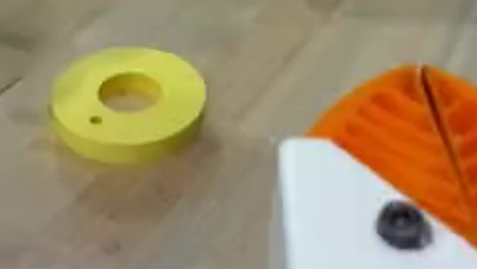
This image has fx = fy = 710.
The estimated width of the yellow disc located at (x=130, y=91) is 8.5 cm.
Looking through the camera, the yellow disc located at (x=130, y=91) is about 43.2 cm away.
